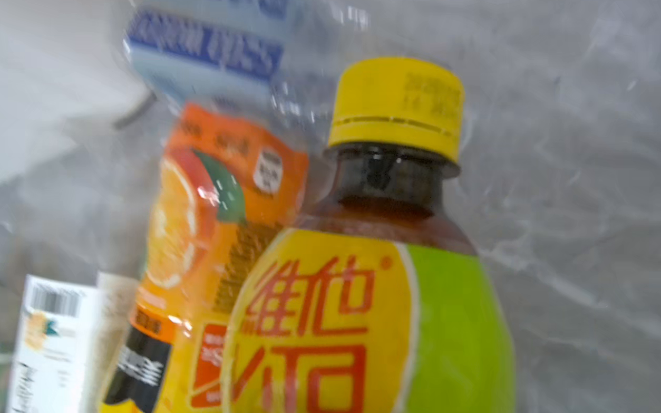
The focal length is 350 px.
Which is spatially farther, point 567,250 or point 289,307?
point 567,250

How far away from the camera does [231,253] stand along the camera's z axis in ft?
0.470

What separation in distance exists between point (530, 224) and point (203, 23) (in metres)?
0.167

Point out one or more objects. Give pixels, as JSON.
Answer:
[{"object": "yellow-capped green-labelled bottle", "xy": [365, 372]}]

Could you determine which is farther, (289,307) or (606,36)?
(606,36)

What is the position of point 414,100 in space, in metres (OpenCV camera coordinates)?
(0.017, -0.020, 0.075)

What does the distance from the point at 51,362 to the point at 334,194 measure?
170mm

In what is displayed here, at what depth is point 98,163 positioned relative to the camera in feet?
0.814

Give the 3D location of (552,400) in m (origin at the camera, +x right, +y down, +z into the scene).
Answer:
(0.096, 0.079, 0.142)

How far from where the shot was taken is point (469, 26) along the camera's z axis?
0.186 meters

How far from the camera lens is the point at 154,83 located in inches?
7.16

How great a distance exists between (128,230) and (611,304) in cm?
26.3

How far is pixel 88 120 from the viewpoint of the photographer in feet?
0.721

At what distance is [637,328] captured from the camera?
0.138m

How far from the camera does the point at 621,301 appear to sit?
142mm

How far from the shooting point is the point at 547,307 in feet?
0.492

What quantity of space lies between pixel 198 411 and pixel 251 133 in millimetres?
106

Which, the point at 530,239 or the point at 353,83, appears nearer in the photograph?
the point at 353,83
